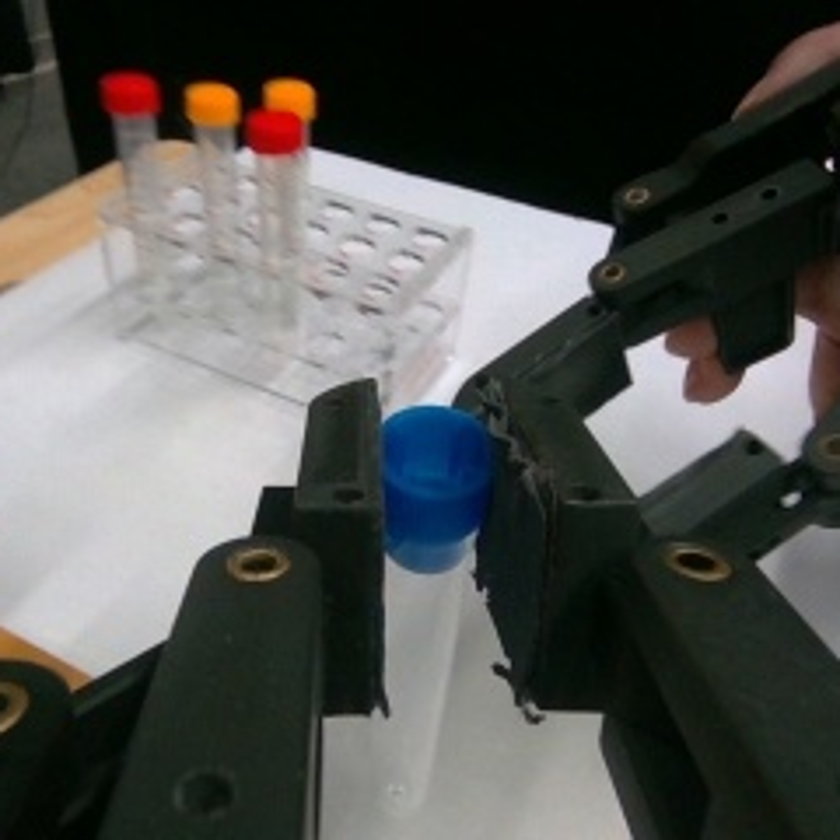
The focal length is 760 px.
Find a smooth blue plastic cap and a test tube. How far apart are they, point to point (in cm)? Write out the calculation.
Smooth blue plastic cap: at (435, 439), depth ~ 8.9 cm
Test tube: at (127, 85), depth ~ 31.0 cm
Gap across the image ~ 17.4 cm
Depth gap = 31.0 - 8.9 = 22.1 cm
Total distance = sqrt(gap across the image**2 + depth gap**2) = sqrt(17.4**2 + 22.1**2) = 28.1 cm
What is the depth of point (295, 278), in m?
0.318
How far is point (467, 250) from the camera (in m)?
0.354
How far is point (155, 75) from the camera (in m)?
1.387
